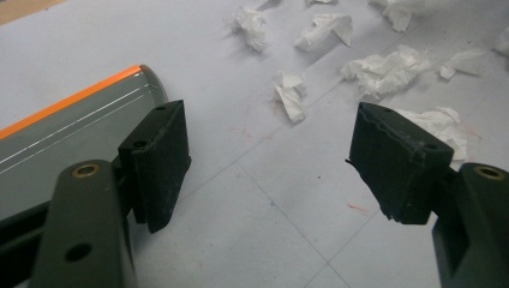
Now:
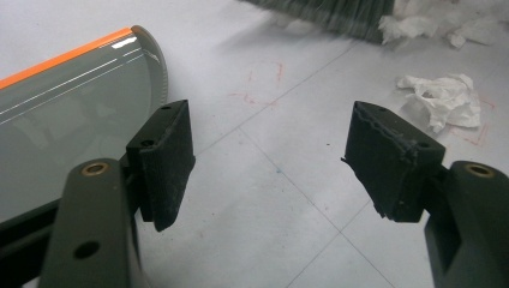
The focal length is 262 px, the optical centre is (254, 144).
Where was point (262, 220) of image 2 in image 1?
[256, 251]
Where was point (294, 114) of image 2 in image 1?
[288, 148]
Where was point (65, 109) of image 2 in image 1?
[80, 144]
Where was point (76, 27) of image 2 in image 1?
[91, 64]
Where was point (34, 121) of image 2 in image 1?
[53, 156]
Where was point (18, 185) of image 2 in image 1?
hidden
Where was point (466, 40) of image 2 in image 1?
[456, 71]
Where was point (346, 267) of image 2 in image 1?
out of view
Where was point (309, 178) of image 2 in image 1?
[300, 210]
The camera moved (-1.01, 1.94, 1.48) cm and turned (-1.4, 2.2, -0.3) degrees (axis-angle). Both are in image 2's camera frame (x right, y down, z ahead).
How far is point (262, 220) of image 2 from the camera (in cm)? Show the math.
In image 1: (256, 251)
Lens distortion: small
Without the rotation = (256, 251) rotated by (1.4, -2.2, 0.3) degrees = (245, 244)
Shift in y = 244 - 220 = 24 px
Pixels from centre = 244 - 144 = 100 px
Depth = (focal length * move down - pixels from centre * move ahead) / shift = (262 * 1.94 - 100 * 1.48) / 24 = (508.28 - 148) / 24 = 360.28 / 24 = 15.0 cm
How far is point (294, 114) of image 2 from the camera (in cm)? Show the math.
In image 1: (288, 148)
Lens distortion: small
Without the rotation = (288, 148) rotated by (1.4, -2.2, 0.3) degrees = (278, 142)
Shift in y = 142 - 114 = 28 px
Pixels from centre = 142 - 144 = -2 px
Depth = (focal length * move down - pixels from centre * move ahead) / shift = (262 * 1.94 - (-2) * 1.48) / 28 = (508.28 - (-2.96)) / 28 = 511.24 / 28 = 18.3 cm
